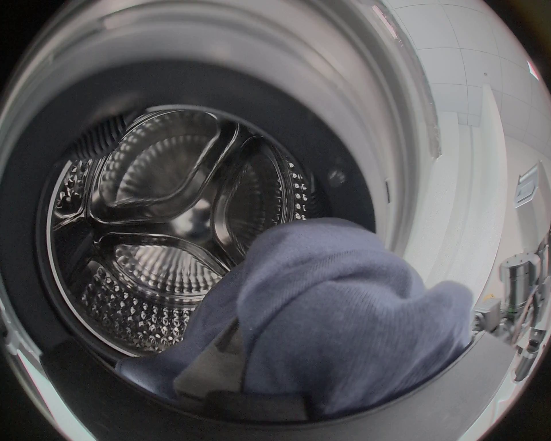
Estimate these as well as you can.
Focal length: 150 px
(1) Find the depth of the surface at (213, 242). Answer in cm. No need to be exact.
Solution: I'd estimate 33 cm.
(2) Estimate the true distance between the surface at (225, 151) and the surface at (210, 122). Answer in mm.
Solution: My estimate is 74 mm.
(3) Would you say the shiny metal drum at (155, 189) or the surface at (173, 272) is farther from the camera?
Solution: I think the surface at (173, 272).
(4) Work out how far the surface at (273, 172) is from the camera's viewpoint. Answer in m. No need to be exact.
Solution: Somewhere near 0.35 m.
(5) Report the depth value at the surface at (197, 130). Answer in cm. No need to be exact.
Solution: Estimated at 27 cm.
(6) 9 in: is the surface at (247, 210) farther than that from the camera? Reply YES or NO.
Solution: YES
